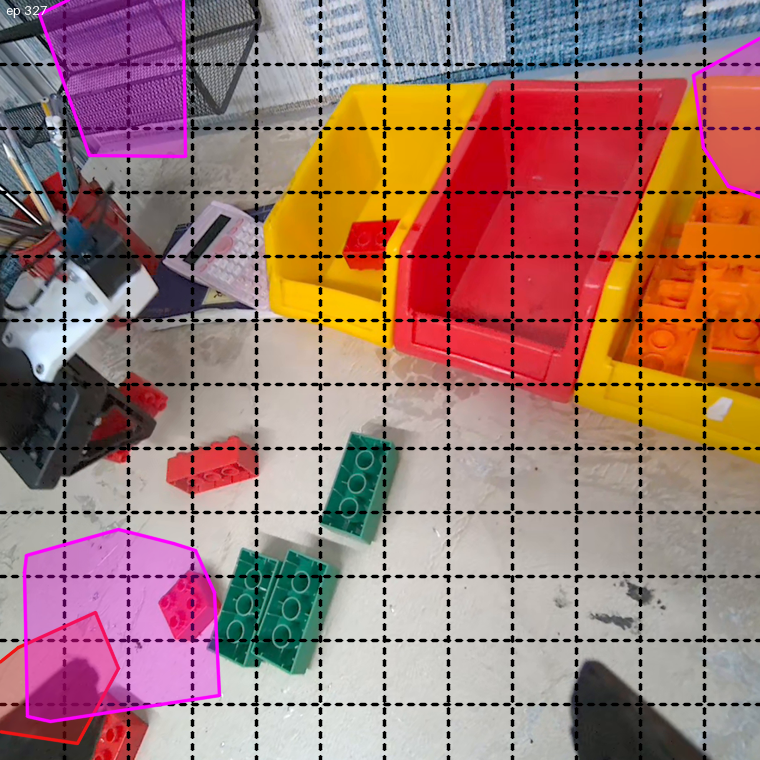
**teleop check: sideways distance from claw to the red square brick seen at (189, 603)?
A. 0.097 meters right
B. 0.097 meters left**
B.

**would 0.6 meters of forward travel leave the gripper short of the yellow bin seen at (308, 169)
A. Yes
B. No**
B.

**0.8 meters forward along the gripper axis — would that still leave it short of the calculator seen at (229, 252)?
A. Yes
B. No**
B.

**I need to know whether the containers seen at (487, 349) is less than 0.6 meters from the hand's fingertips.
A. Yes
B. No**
A.

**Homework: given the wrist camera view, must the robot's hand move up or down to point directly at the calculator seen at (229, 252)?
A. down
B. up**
B.

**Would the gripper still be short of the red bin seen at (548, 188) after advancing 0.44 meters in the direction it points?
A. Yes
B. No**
B.

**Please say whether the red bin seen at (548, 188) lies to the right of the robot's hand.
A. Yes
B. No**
A.

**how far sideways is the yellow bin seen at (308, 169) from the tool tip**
0.016 meters left.

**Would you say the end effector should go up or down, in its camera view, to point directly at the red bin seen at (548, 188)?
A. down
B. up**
B.

